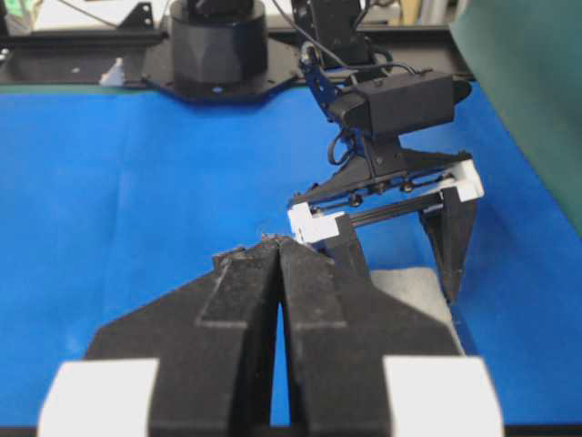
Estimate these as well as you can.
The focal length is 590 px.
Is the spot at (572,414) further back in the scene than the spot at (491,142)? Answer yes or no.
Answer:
No
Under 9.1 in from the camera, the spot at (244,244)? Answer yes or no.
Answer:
No
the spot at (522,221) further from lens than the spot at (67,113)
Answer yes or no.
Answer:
No
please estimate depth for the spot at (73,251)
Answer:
20.8 in
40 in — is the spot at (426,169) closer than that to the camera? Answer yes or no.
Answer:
Yes
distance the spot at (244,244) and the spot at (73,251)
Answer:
6.0 in
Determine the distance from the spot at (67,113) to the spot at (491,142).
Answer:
20.1 in
